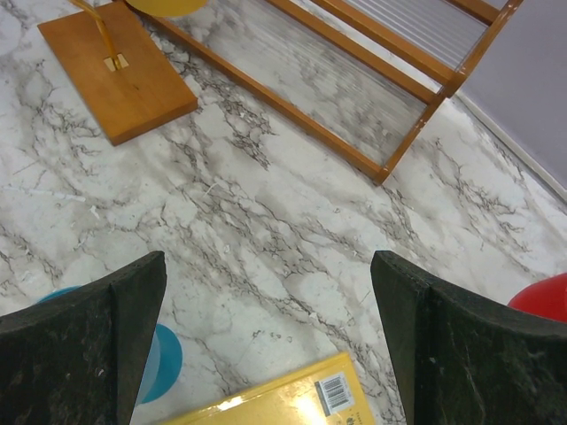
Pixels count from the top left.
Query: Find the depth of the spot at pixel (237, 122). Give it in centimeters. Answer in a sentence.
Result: The range from the camera to the spot at pixel (237, 122) is 47.1 centimeters.
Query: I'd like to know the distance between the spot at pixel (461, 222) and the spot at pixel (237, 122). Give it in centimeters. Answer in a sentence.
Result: The spot at pixel (461, 222) and the spot at pixel (237, 122) are 32.7 centimeters apart.
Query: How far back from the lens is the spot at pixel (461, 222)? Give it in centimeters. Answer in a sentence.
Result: Relative to the camera, the spot at pixel (461, 222) sits at a depth of 46.1 centimeters.
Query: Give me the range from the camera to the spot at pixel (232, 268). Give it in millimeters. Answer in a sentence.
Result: Looking through the camera, the spot at pixel (232, 268) is about 393 millimeters away.
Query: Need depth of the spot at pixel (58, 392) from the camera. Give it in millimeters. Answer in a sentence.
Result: The z-distance from the camera to the spot at pixel (58, 392) is 76 millimeters.
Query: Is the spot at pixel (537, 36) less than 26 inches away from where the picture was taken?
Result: yes
